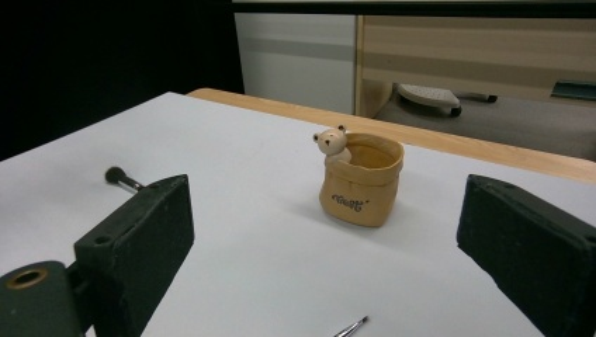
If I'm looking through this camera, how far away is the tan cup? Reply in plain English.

293mm, roughly.

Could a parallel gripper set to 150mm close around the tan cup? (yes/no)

yes

